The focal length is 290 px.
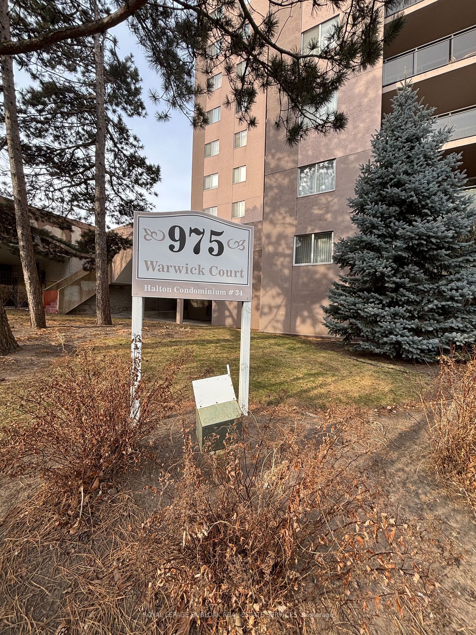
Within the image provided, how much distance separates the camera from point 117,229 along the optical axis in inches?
806

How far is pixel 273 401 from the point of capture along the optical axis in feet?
13.2

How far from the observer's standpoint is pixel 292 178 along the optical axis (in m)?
12.2

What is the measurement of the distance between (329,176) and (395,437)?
10749 millimetres

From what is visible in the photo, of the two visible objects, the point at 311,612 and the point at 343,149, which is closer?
the point at 311,612

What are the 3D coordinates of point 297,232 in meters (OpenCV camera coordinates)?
(2.45, -3.49, 11.97)

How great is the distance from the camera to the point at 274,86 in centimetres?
470

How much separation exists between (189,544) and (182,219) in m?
2.60

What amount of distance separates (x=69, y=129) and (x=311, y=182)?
9031mm

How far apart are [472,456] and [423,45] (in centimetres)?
1368

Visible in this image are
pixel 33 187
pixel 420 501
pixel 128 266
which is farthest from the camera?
pixel 128 266

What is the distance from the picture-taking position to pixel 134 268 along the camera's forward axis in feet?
8.88

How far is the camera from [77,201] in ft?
37.8

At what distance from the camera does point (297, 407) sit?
3.79 m

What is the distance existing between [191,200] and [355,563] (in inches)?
706

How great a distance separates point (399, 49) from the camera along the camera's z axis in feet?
37.4

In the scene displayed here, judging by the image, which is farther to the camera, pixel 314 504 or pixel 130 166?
pixel 130 166

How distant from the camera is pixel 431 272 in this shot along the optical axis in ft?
22.8

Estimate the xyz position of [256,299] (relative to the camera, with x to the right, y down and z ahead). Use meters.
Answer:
(0.89, -0.85, 13.82)

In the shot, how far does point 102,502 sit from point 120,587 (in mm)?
599

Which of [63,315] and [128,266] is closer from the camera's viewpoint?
[63,315]

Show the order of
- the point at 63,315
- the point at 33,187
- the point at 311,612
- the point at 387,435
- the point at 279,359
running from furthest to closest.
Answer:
the point at 63,315, the point at 33,187, the point at 279,359, the point at 387,435, the point at 311,612

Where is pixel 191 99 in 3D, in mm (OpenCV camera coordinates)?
(-745, -3522, 4691)
